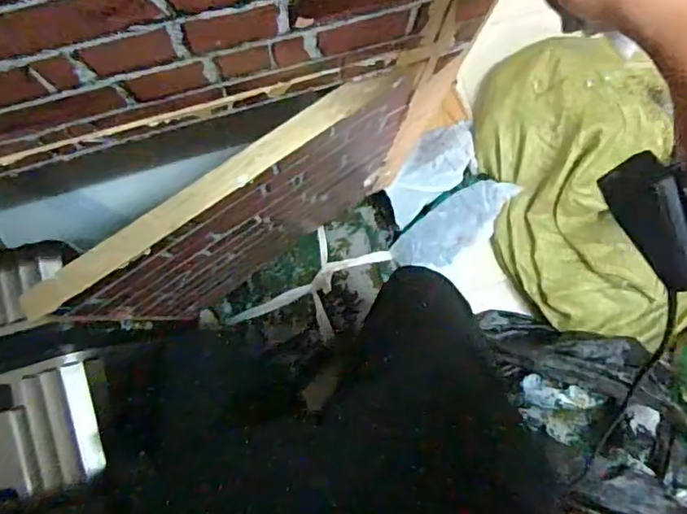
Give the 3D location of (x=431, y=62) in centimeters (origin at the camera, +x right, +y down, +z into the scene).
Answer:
(8.1, -18.1, 50.8)

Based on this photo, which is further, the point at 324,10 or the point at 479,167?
the point at 479,167

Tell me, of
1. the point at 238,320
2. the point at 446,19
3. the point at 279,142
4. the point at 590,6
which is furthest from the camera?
the point at 238,320

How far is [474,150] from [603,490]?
0.693m

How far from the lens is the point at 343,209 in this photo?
1.105m

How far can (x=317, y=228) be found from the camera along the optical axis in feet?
3.464

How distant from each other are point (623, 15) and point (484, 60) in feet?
3.725

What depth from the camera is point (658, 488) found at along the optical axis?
934 millimetres

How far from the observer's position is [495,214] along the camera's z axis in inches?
46.92

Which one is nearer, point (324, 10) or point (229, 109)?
point (324, 10)

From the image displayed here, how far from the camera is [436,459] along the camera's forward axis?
0.719 metres

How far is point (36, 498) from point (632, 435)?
37.84 inches

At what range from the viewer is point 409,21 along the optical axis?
1.368 ft

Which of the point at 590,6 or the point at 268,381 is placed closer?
the point at 590,6

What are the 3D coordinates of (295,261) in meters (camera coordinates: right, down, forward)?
(-0.091, 0.009, 1.043)

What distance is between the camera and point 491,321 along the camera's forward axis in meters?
1.213

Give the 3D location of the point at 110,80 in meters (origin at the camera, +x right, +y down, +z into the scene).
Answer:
(-0.159, -0.120, 0.374)

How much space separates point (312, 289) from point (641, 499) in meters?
0.667

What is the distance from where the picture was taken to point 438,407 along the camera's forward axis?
734 mm

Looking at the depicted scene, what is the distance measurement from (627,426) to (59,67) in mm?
1065

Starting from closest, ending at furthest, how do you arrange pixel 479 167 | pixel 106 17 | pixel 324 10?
pixel 106 17 → pixel 324 10 → pixel 479 167

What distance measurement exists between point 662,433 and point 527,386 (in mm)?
246

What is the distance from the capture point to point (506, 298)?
47.44 inches
